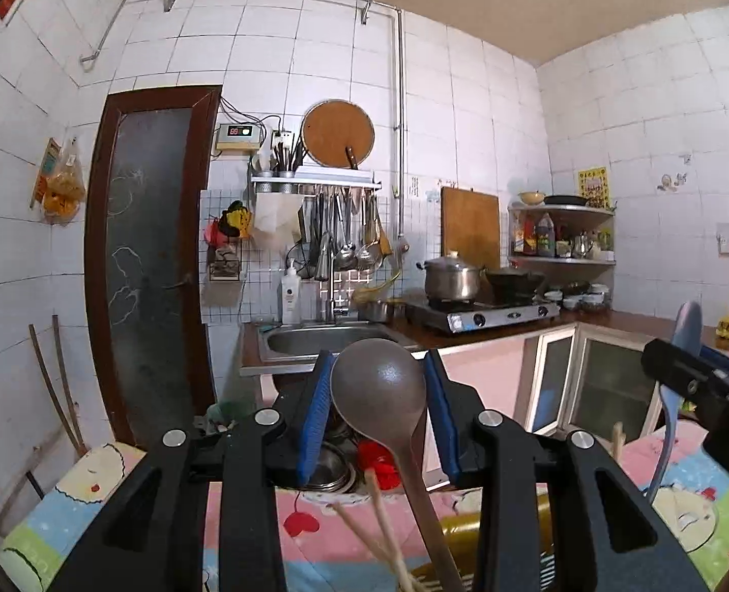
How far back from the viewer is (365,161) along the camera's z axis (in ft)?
4.696

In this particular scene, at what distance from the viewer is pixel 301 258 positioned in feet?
4.428

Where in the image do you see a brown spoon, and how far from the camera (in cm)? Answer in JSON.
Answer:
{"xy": [380, 391], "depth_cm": 10.8}

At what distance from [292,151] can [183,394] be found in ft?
4.061

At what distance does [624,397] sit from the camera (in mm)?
1046

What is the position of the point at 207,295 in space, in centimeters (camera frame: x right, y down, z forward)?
(-68.8, 0.2, 125.7)

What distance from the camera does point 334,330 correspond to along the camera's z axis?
49.25 inches

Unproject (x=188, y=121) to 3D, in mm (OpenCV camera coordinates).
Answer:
(-823, -789, 1123)

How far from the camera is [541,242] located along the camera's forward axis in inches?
67.25

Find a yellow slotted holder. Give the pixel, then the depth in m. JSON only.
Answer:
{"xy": [461, 533], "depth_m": 0.128}

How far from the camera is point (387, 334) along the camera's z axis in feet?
3.907

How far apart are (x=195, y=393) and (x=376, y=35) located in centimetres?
214.3

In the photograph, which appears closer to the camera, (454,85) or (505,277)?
(505,277)

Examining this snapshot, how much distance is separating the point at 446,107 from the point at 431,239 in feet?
2.683

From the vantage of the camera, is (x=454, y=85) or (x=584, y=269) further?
(x=584, y=269)

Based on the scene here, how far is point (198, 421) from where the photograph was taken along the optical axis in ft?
3.527

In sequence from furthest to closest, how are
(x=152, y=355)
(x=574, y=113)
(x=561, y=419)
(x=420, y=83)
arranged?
(x=574, y=113) → (x=420, y=83) → (x=561, y=419) → (x=152, y=355)

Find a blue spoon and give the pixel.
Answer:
(686,325)

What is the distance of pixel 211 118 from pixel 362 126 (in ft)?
2.408

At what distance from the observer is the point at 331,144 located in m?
1.349
